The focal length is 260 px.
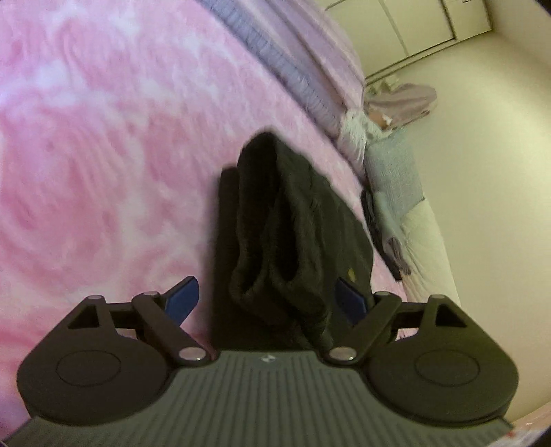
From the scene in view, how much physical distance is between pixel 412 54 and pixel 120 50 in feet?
8.652

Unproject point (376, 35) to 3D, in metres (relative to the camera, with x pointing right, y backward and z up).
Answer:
(0.959, -1.714, 1.648)

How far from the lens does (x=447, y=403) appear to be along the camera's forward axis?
36 millimetres

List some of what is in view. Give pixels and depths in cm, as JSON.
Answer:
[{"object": "pink rose-patterned bedspread", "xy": [103, 155], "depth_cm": 16.0}, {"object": "grey cushion", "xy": [393, 172], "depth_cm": 104.2}, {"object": "pale padded surround", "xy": [427, 234], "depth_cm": 115.4}, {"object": "black pants", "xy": [286, 224], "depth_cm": 19.4}]

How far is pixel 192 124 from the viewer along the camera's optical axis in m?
0.272

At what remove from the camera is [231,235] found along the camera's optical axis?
0.742 ft

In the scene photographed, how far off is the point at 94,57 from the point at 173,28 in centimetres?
22.4

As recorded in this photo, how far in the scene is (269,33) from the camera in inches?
22.02

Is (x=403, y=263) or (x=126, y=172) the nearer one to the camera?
(x=126, y=172)

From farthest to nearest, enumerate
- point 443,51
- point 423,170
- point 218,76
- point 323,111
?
point 443,51
point 423,170
point 323,111
point 218,76

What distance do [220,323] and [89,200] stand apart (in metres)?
0.129

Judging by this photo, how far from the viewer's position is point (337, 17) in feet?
5.252

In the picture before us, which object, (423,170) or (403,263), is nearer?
(403,263)

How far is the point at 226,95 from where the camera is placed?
38.5 centimetres

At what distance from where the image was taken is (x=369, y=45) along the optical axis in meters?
1.809

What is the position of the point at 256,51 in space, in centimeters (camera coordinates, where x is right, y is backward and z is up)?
(-3.3, -60.0, 46.4)

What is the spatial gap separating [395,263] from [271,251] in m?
0.910

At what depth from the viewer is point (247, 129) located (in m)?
0.397
